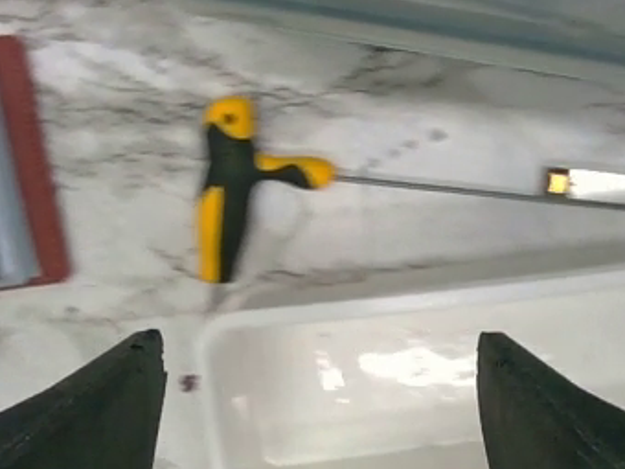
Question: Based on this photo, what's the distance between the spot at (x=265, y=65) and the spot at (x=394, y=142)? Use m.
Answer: Approx. 0.063 metres

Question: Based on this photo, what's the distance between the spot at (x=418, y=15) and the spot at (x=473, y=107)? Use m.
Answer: Approx. 0.128 metres

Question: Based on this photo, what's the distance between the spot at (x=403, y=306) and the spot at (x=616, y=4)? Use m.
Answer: Approx. 0.127 metres

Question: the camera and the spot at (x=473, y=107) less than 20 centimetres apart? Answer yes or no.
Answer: No

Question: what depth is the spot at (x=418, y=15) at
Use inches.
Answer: Approx. 7.4 inches

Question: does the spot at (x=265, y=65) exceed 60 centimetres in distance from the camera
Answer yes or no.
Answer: No

